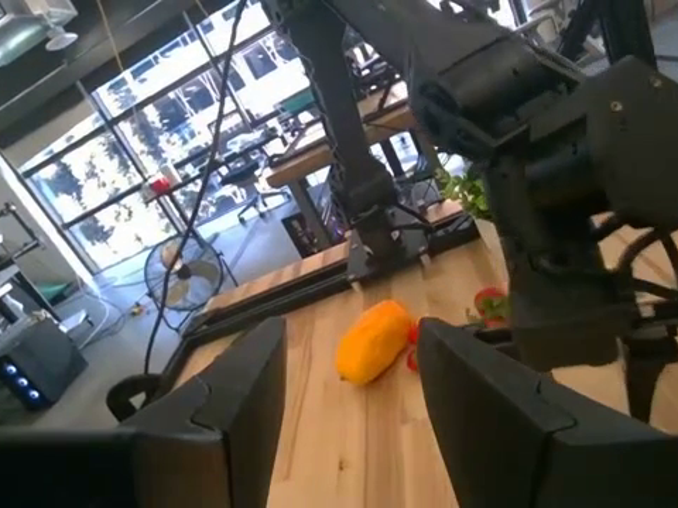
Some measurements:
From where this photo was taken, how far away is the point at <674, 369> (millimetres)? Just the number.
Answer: 339
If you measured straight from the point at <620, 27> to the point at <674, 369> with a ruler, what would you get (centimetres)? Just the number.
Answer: 39.8
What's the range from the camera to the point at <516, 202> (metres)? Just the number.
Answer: 0.258
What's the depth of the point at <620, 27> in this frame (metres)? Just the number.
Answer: 0.531
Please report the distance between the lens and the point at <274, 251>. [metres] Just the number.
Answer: 3.548
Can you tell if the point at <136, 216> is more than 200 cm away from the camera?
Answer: yes
